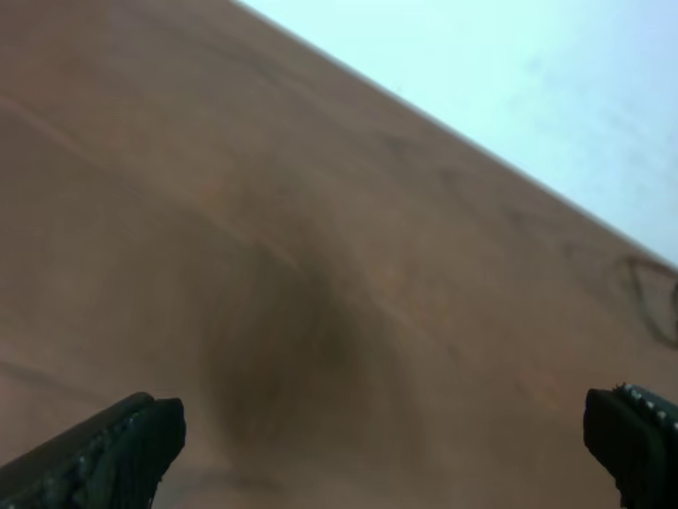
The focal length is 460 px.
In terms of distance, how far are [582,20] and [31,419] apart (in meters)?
0.655

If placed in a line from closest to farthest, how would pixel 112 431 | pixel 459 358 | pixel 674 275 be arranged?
1. pixel 112 431
2. pixel 459 358
3. pixel 674 275

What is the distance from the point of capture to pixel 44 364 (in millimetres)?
352

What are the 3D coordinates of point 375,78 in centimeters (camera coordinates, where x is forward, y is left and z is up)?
(67.3, -5.4, 25.9)

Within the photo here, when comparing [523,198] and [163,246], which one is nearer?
[163,246]

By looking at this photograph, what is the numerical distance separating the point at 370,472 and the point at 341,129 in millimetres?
404

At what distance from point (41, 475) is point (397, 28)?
0.647m

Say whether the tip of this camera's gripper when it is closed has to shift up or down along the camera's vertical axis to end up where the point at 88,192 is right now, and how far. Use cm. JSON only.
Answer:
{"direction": "up", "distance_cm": 8.9}

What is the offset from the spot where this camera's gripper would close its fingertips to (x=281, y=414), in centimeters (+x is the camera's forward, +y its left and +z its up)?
(28.8, 5.5, -9.8)

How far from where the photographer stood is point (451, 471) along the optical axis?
40.0cm

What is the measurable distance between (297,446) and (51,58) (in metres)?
0.462

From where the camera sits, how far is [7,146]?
1.425 feet

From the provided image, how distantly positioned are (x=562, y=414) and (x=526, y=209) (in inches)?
11.38

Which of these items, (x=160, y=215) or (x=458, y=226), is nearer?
(x=160, y=215)

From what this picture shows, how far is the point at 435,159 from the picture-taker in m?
0.626

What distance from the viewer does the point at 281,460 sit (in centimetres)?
36.5

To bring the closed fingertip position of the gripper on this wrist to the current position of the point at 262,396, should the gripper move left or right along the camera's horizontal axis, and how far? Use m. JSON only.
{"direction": "left", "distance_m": 0.071}

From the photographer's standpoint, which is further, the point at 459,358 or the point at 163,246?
the point at 459,358

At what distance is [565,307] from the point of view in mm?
557

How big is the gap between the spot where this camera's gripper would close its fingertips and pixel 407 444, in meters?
0.339

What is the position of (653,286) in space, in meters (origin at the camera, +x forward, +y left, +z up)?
(0.639, -0.470, -0.048)

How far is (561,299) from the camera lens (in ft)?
1.842

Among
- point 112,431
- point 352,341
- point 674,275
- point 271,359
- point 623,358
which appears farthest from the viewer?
point 674,275

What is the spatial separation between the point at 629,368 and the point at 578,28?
419 millimetres

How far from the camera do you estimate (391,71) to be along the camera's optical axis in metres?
0.655

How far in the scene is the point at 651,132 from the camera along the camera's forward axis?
1.847ft

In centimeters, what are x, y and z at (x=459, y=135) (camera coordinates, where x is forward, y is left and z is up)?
(67.6, -18.3, 18.0)
